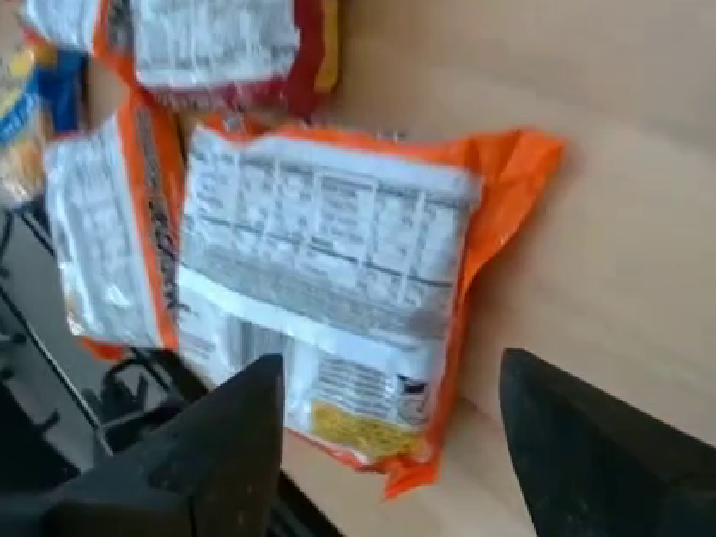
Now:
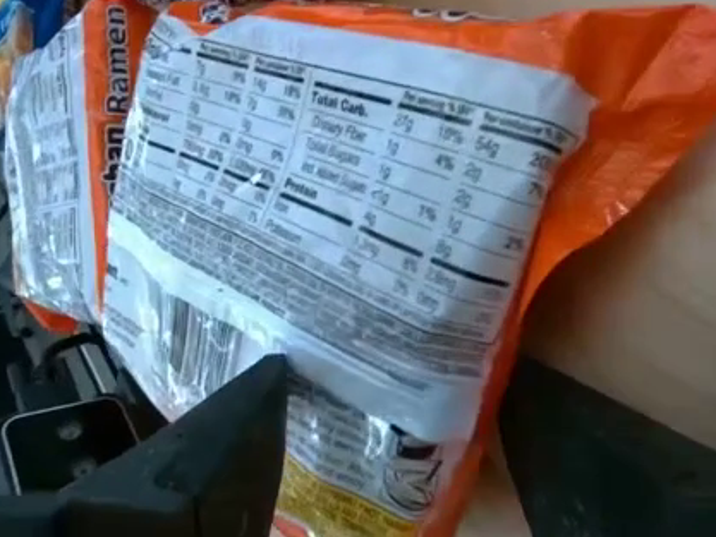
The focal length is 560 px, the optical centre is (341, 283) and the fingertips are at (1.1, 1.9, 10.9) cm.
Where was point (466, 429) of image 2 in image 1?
[441, 371]
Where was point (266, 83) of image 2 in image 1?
[289, 178]
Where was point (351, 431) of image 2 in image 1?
[373, 384]
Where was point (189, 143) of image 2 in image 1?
[239, 218]
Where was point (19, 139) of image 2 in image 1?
[69, 213]
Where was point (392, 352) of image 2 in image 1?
[394, 333]
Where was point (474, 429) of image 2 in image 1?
[445, 370]
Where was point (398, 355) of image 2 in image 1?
[397, 334]
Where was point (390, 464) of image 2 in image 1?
[400, 398]
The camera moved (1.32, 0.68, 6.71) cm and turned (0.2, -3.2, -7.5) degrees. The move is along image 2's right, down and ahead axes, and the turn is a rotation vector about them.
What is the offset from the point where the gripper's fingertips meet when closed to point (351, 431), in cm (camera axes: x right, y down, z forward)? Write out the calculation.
In image 1: (373, 384)
Lens distortion: small
Without the rotation = (373, 384) rotated by (-0.2, 3.2, 7.5) degrees = (391, 392)
Disparity in x = 391 - 351 = 40 px
Pixels from centre = 391 - 341 = 50 px
Depth = (focal length · move right - pixels from centre · move ahead) / disparity = (560 · 1.32 - 50 · 6.71) / 40 = (739.2 - 335.5) / 40 = 403.7 / 40 = 10.1 cm
Right of the camera = (x - centre x) · depth / focal length = (351 - 341) · 10.1 / 560 = 0.2 cm
Down from the camera = (y - centre y) · depth / focal length = (431 - 283) · 10.1 / 560 = 2.7 cm
Offset = (right, down, depth) - fingertips = (0.2, 2.7, 10.1) - (1.1, 1.9, 10.9) = (-0.9, 0.8, -0.8) cm
Between the fingers? yes
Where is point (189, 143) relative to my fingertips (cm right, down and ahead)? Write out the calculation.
In image 1: (239, 218)
Lens distortion: small
Without the rotation = (239, 218) rotated by (-0.2, 3.2, 7.5) degrees = (280, 210)
Disparity in x = 280 - 189 = 91 px
Pixels from centre = 280 - 341 = -61 px
Depth = (focal length · move right - pixels from centre · move ahead) / disparity = (560 · 1.32 - (-61) · 6.71) / 91 = (739.2 - (-409.31)) / 91 = 1148.51 / 91 = 12.6 cm
Right of the camera = (x - centre x) · depth / focal length = (189 - 341) · 12.6 / 560 = -3.4 cm
Down from the camera = (y - centre y) · depth / focal length = (143 - 283) · 12.6 / 560 = -3.1 cm
Offset = (right, down, depth) - fingertips = (-3.4, -3.1, 12.6) - (1.1, 1.9, 10.9) = (-4.5, -5.0, 1.7) cm
Between the fingers? no
